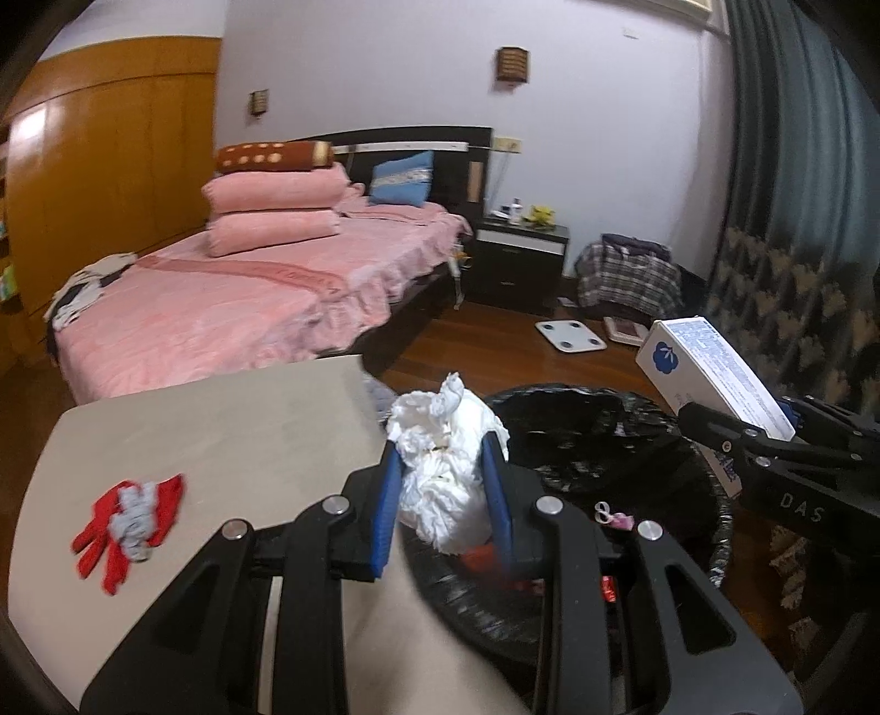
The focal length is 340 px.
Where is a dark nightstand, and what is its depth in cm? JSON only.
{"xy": [515, 271], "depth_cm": 173.8}
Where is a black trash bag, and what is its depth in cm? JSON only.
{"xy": [597, 445], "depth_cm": 40.2}
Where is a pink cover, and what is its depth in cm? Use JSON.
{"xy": [234, 232], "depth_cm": 110.8}
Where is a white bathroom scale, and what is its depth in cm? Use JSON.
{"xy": [570, 336], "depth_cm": 162.0}
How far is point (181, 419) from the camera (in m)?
0.345
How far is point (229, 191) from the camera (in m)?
1.021
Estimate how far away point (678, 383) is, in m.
0.146
